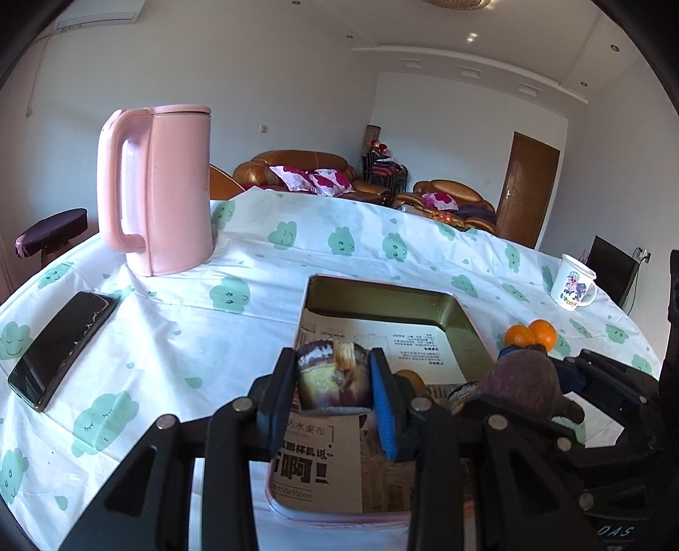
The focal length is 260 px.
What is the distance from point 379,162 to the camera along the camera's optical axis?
3888 millimetres

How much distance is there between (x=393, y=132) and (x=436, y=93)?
1144 millimetres

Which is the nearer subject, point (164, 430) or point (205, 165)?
point (164, 430)

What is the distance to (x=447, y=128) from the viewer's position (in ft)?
11.334

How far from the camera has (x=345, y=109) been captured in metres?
3.419

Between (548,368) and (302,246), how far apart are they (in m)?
0.371

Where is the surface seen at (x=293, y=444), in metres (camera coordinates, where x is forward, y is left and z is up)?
(0.134, 0.023, -0.092)

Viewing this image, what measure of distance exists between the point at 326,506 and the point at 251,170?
2.690 meters

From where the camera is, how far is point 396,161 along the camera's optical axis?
13.608ft

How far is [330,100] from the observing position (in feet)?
10.075

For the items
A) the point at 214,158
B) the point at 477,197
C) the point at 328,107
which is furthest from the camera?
the point at 477,197

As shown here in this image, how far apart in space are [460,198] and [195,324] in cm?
409.1

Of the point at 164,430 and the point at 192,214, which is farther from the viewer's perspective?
the point at 192,214

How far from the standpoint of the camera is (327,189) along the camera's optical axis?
2.691 m

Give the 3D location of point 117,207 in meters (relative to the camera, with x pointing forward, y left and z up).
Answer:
(0.189, 0.222, 0.085)

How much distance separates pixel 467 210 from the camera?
3198mm

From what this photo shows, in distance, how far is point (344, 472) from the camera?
0.413 feet
